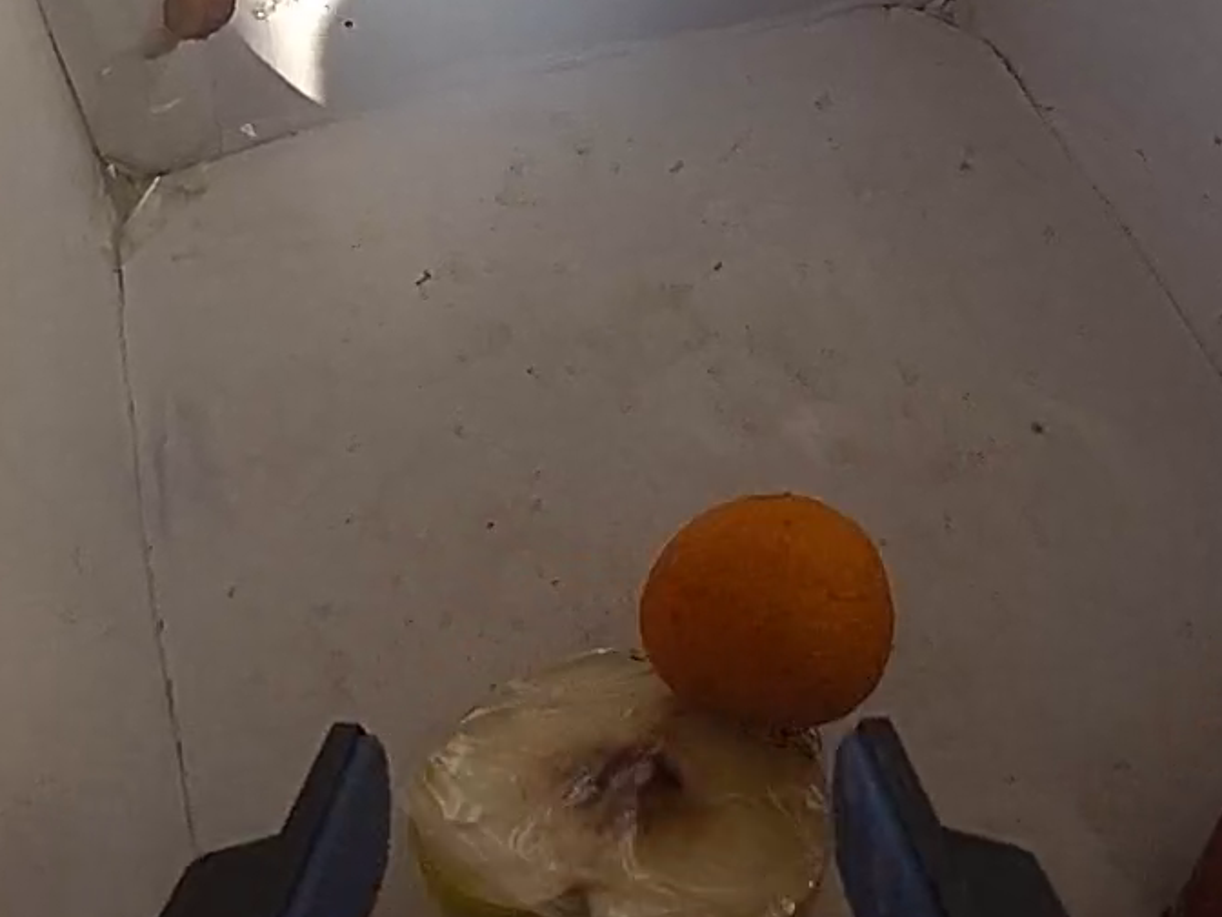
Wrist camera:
<question>Express, in the camera's frame, the shift needed to bring the plastic-wrapped half fruit at (621, 866) to the location of the orange at (762, 610): left/right, up/down, forward/back. (in cm)</question>
<answer>1.9 centimeters to the right; 3.5 centimeters up; 0.4 centimeters forward.</answer>
<question>In the robot's view, is the orange at (762, 610) wider than 2 centimeters? Return a boolean.</question>
<answer>True</answer>
